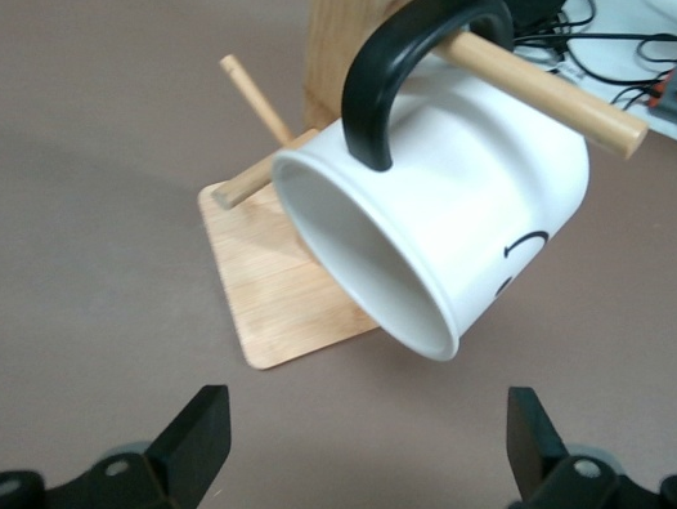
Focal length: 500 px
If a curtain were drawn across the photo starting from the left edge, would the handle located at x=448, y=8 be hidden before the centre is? No.
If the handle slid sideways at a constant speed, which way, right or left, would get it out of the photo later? Left.
